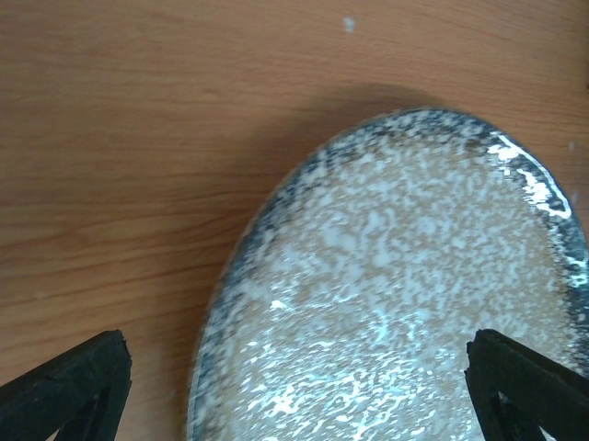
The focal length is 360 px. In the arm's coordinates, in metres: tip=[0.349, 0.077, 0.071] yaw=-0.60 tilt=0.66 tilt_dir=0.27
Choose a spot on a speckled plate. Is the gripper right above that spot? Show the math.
Speckled plate: at (420, 233)
Where the gripper would land: (241, 319)
Gap right in the image ≈ 0.099 m
Gap up in the image ≈ 0.034 m
Image right, in the arm's axes = (cos(yaw), sin(yaw)) = (cos(-0.60), sin(-0.60)) = (0.825, -0.565)
Image up, in the arm's axes = (-sin(yaw), cos(yaw)) = (0.565, 0.825)
Move = gap right × image right + gap up × image up = 0.099 × (0.825, -0.565) + 0.034 × (0.565, 0.825) = (0.101, -0.028) m
Target = tip + move = (0.349, 0.077) + (0.101, -0.028) = (0.450, 0.049) m
Length of the move = √(0.101² + (-0.028)²) = 0.105 m
Lined up (within 0.02 m)? 0.105 ≥ 0.02, so no
